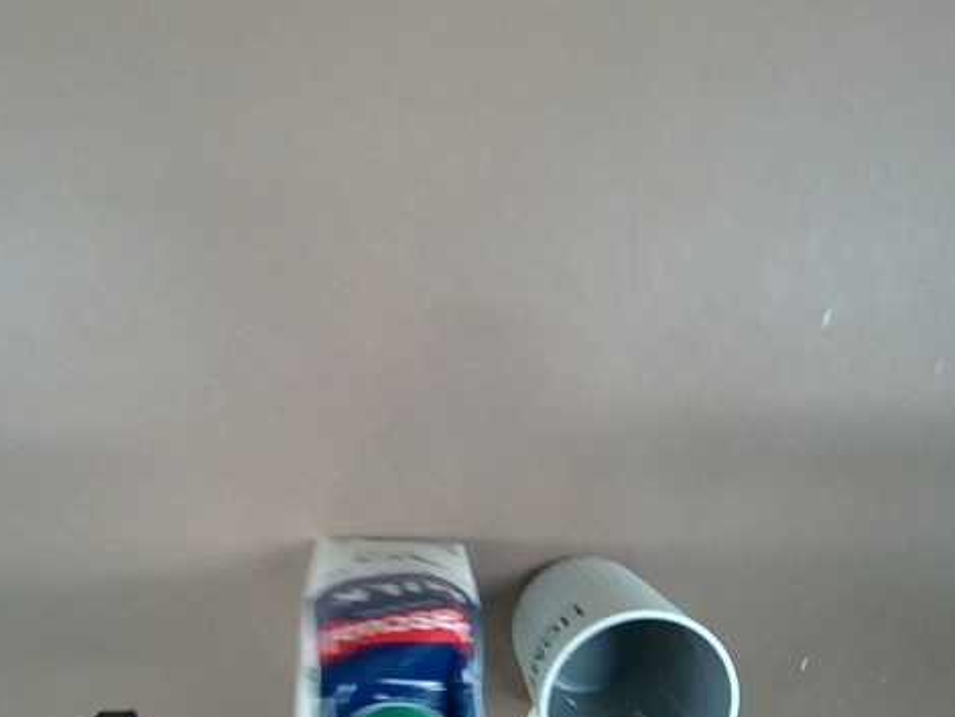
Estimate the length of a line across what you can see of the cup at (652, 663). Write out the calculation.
Real size ≈ 8.0 cm
Edge pixels: (530, 704), (719, 642)
Size in pixels = √((719 - 530)² + (704 - 642)²) = 199 px
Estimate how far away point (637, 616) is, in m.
0.312
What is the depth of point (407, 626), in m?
0.243
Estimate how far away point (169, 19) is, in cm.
36.1
